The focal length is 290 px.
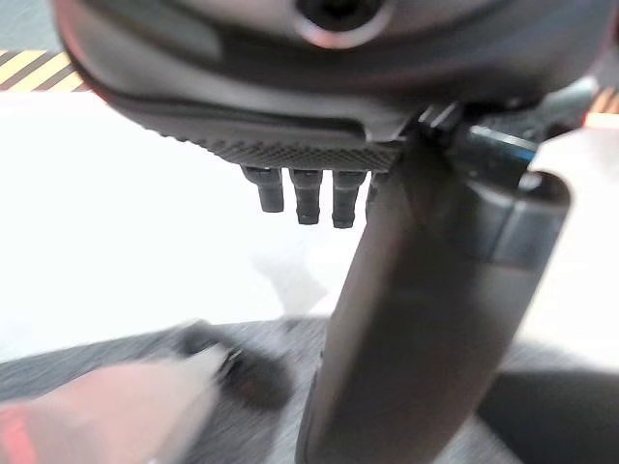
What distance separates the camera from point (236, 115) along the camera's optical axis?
0.189 ft

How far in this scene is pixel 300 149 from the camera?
0.07 m

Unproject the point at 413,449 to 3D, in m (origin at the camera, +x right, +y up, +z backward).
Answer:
(0.025, -0.055, -0.079)

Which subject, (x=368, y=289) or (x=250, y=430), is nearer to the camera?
(x=368, y=289)

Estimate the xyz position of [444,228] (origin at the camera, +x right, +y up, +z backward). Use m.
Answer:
(0.022, 0.003, -0.053)

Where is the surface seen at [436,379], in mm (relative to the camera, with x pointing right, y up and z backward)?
(26, -31, -67)

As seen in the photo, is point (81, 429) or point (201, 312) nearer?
point (81, 429)

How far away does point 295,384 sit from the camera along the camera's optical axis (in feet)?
1.60

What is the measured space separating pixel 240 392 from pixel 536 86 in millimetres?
499

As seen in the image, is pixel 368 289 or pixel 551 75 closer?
pixel 551 75

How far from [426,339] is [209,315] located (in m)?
0.48

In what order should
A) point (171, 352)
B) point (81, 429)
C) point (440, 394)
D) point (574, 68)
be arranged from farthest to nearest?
point (171, 352) → point (81, 429) → point (440, 394) → point (574, 68)

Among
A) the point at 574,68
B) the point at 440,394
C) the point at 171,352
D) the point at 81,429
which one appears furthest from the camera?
the point at 171,352

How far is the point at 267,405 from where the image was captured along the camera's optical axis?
458 millimetres

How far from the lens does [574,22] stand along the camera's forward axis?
0.122ft

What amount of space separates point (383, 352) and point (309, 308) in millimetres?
460

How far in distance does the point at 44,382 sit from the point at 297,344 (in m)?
0.37

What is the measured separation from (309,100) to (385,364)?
2.38 inches

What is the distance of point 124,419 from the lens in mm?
197

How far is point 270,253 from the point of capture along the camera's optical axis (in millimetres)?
523

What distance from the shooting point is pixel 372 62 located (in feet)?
0.15

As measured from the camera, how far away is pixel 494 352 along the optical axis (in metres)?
0.06

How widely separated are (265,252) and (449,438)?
466 mm
